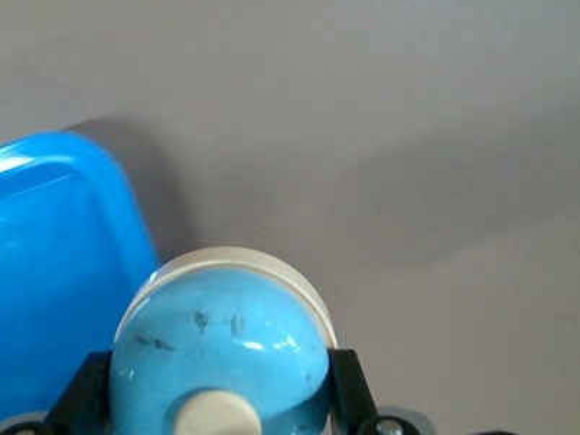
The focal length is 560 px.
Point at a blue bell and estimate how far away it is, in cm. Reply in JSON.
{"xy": [214, 383], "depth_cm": 12.7}
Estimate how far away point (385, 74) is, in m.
0.28
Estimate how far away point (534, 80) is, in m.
0.28
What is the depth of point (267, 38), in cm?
28.2
